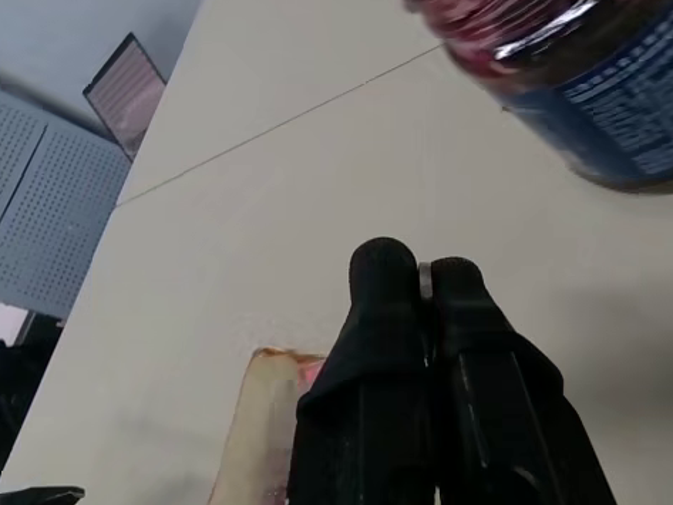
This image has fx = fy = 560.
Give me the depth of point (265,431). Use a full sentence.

Seen from the camera, point (265,431) lies at a depth of 8.5 inches.

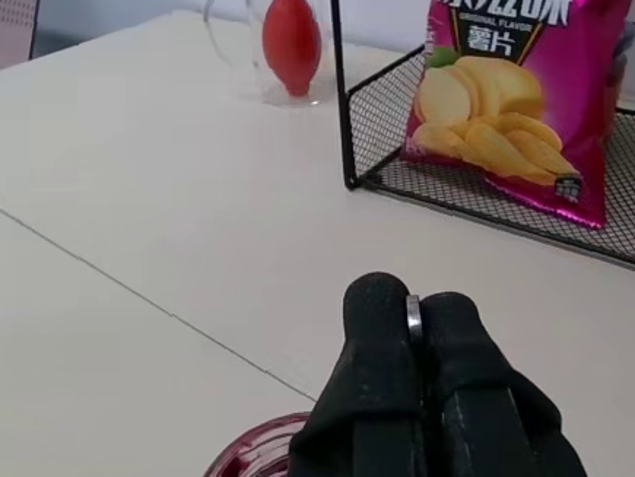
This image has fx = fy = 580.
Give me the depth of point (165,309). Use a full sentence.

Seen from the camera, point (165,309) lies at a depth of 12.1 inches.

